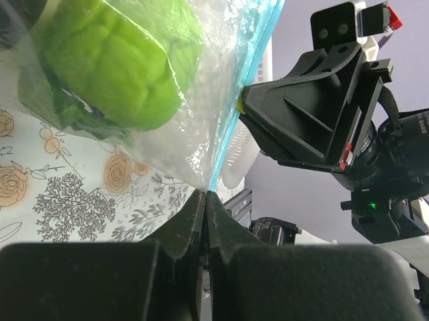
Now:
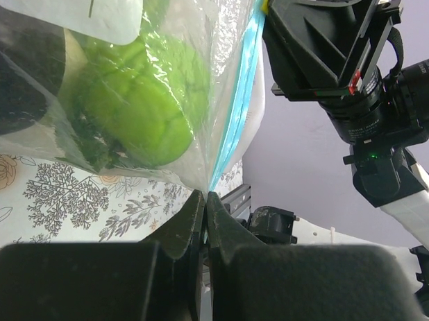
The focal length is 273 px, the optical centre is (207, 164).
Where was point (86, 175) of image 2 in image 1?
[94, 187]
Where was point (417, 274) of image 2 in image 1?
[415, 290]
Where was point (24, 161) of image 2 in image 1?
[35, 175]
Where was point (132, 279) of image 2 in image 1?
on the gripper
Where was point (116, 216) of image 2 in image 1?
[122, 227]
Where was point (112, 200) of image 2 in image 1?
[118, 211]
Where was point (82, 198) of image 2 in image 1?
[90, 210]
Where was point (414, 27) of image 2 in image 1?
[423, 40]
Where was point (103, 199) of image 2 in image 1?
[110, 210]
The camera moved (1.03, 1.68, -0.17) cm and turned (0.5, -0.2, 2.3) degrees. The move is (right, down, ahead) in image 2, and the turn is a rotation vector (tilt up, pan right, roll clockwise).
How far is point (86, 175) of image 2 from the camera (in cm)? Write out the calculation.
In image 1: (94, 187)
Lens distortion: small
Corrected for the turn = (94, 187) rotated by (-0.5, 0.2, -2.3) degrees = (96, 194)
Disparity in y = 194 - 175 = 19 px
Pixels from centre = 194 - 164 = 30 px
Depth = (focal length × move down - pixels from centre × move ahead) / disparity = (273 × 1.68 - 30 × (-0.17)) / 19 = (458.64 - (-5.1)) / 19 = 463.74 / 19 = 24.4 cm
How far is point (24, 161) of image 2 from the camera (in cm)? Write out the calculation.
In image 1: (35, 175)
Lens distortion: small
Corrected for the turn = (35, 175) rotated by (-0.5, 0.2, -2.3) degrees = (37, 184)
Disparity in y = 184 - 161 = 23 px
Pixels from centre = 184 - 164 = 20 px
Depth = (focal length × move down - pixels from centre × move ahead) / disparity = (273 × 1.68 - 20 × (-0.17)) / 23 = (458.64 - (-3.4)) / 23 = 462.04 / 23 = 20.1 cm
